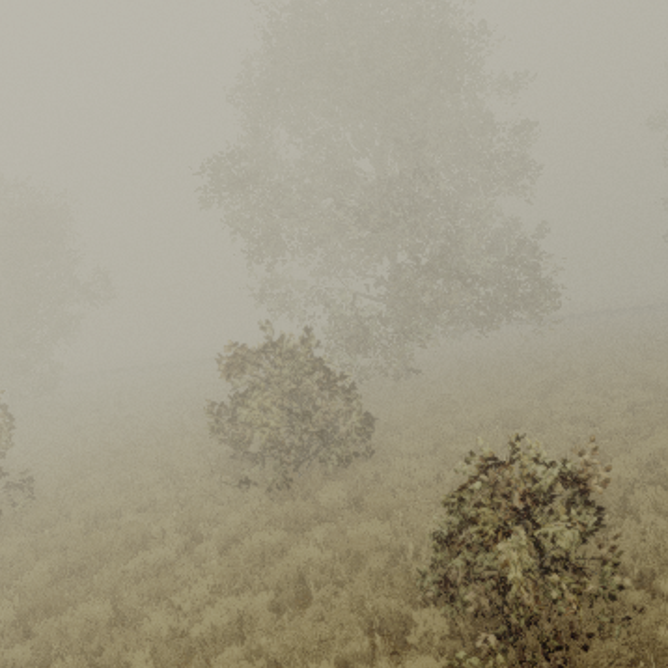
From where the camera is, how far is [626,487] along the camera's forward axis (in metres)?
10.6

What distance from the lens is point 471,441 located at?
14.7 m

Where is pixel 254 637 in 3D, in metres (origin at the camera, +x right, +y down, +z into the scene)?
(-0.90, 3.43, 7.38)

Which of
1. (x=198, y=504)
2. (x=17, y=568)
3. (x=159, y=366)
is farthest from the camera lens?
(x=159, y=366)

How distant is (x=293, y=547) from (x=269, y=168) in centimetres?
1829

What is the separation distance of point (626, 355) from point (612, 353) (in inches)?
19.6

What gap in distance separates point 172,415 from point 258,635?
17.7 m

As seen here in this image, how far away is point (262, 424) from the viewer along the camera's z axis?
39.8 feet

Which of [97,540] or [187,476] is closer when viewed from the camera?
[97,540]

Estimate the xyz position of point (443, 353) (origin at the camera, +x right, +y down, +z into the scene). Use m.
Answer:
(6.14, 0.93, 33.55)

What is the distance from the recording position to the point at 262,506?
36.1 feet

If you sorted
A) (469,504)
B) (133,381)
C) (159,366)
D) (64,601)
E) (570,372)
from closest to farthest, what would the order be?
(469,504), (64,601), (570,372), (133,381), (159,366)

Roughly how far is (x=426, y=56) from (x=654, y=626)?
748 inches

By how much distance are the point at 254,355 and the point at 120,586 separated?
16.0 ft

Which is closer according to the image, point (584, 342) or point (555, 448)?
point (555, 448)

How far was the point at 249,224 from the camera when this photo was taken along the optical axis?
2294 centimetres

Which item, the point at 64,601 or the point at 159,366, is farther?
the point at 159,366

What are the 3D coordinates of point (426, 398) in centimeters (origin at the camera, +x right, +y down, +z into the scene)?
(325, 213, 2116)

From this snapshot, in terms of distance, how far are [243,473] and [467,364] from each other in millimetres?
14797

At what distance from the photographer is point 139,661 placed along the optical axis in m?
6.76

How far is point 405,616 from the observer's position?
7.42m

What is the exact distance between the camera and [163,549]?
33.8 feet

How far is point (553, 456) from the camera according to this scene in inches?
512
